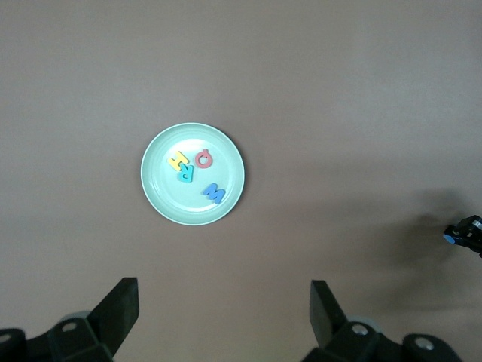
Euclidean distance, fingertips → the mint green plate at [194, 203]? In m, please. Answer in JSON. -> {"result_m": 0.435}
